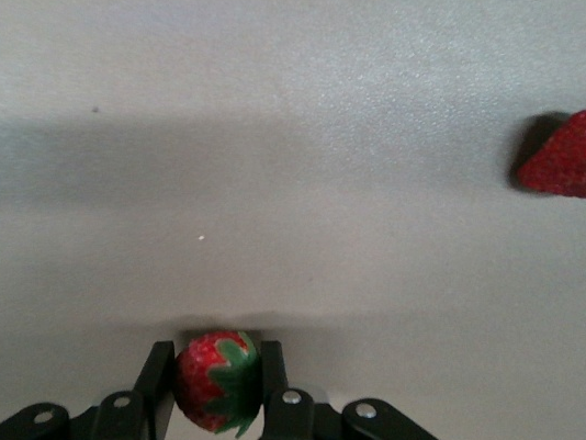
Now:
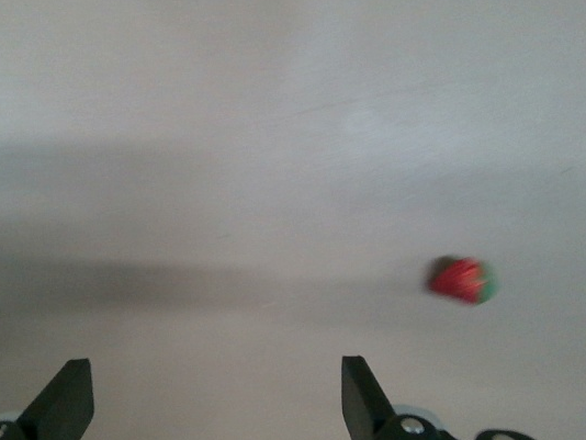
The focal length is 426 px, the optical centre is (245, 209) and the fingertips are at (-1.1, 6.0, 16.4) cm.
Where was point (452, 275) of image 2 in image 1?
[567, 144]
